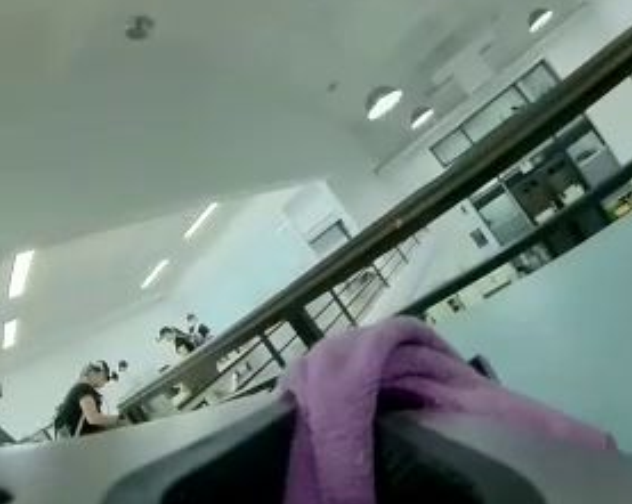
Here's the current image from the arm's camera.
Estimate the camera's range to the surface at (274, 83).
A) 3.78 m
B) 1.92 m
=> A) 3.78 m
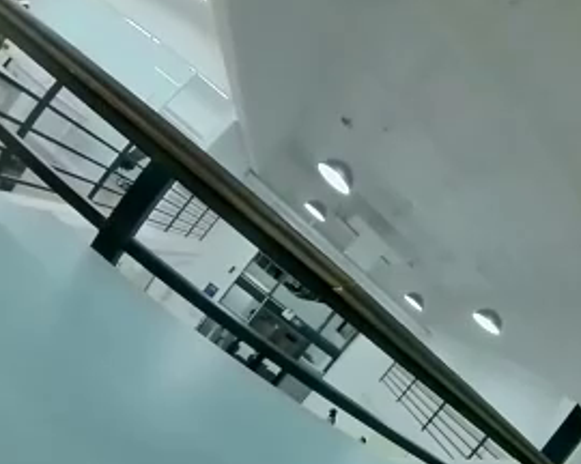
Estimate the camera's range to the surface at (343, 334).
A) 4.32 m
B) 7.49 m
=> B) 7.49 m
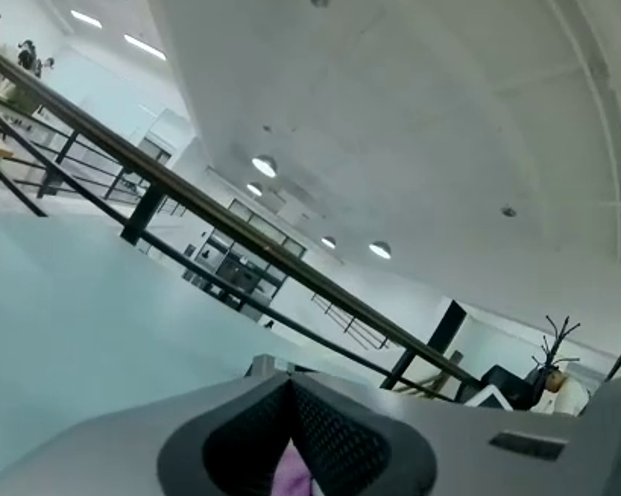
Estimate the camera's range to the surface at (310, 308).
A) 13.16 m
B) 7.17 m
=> B) 7.17 m
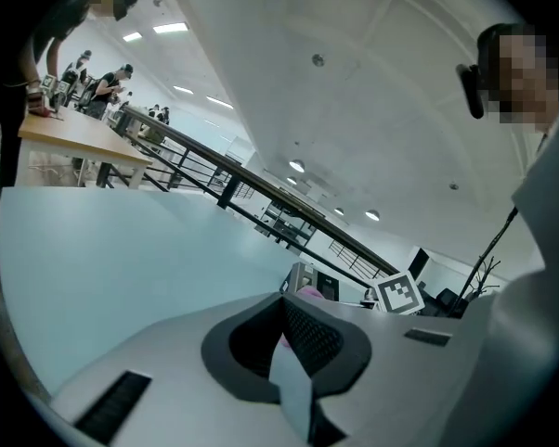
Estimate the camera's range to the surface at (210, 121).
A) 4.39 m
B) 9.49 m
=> A) 4.39 m
